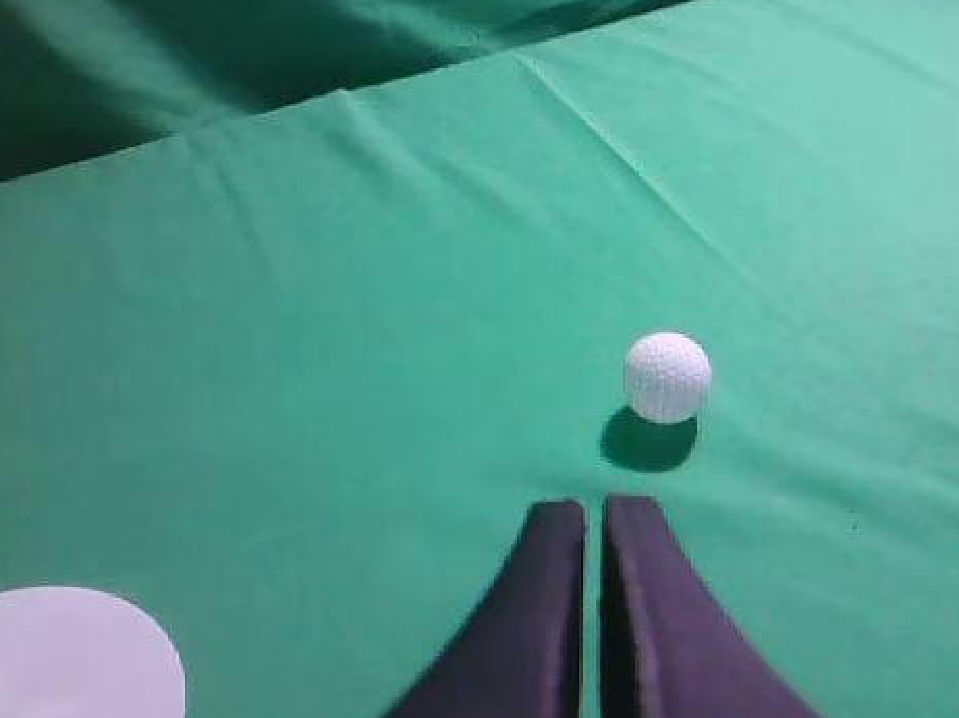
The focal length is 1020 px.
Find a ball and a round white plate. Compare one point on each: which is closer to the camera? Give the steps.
Ball: pixel (669, 372), depth ≈ 40.8 cm
Round white plate: pixel (50, 700), depth ≈ 33.7 cm
Compare the depths: 33.7 < 40.8
Answer: round white plate
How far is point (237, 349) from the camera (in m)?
0.47
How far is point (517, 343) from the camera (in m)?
0.47
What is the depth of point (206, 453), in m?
0.42
